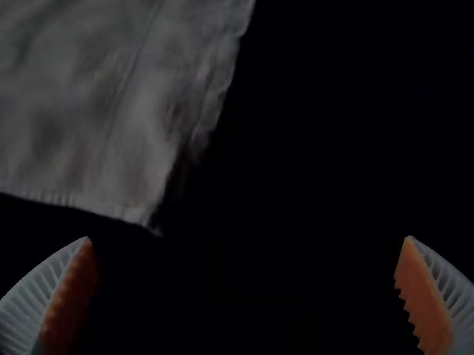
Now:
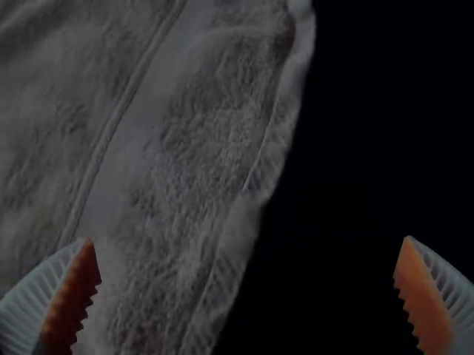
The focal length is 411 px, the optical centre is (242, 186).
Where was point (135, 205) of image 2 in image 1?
[168, 54]
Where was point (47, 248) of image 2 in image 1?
[113, 88]
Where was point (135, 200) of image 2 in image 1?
[168, 52]
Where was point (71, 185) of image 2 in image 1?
[127, 55]
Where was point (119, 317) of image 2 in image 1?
[163, 108]
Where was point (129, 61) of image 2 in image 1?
out of view
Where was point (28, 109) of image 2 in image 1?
[91, 27]
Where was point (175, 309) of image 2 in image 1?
[197, 95]
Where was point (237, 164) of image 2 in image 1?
[224, 26]
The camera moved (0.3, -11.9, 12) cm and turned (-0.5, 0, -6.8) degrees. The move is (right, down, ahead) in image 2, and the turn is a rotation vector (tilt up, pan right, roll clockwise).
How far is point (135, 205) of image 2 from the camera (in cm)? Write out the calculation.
In image 1: (168, 54)
Lens distortion: too large to triangulate
Depth: about 17.4 cm
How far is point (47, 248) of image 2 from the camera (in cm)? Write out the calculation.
In image 1: (113, 88)
Lens distortion: too large to triangulate
Depth: about 17.2 cm
